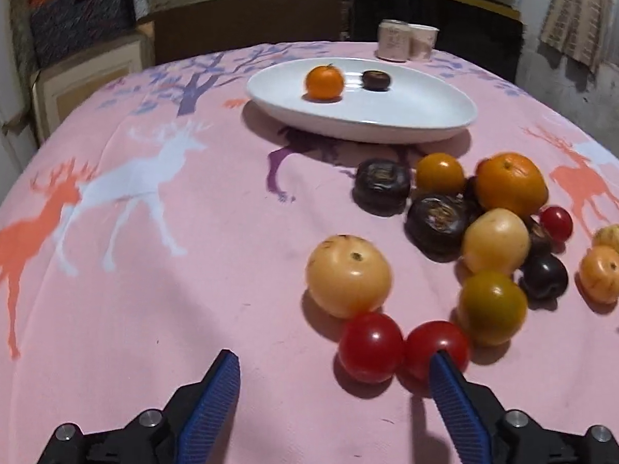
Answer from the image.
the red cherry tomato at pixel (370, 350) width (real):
26 millimetres
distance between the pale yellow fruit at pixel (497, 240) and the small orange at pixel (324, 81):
263 millimetres
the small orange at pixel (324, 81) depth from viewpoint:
304 millimetres
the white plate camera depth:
336 millimetres
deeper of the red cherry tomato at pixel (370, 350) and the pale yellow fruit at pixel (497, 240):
the pale yellow fruit
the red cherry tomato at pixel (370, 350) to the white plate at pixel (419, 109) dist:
325 millimetres
